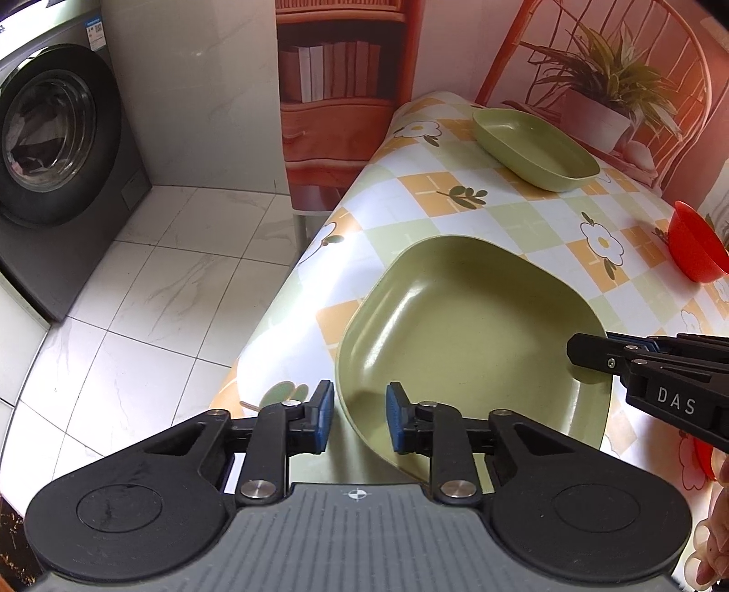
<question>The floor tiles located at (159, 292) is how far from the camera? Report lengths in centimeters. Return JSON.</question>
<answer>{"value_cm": 81.8}</answer>
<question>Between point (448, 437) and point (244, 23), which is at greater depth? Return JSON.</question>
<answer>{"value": "point (244, 23)"}</answer>
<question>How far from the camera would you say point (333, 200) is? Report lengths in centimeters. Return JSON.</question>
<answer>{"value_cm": 64.8}</answer>
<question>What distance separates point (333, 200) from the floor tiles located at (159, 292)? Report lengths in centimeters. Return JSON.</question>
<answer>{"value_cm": 54.7}</answer>
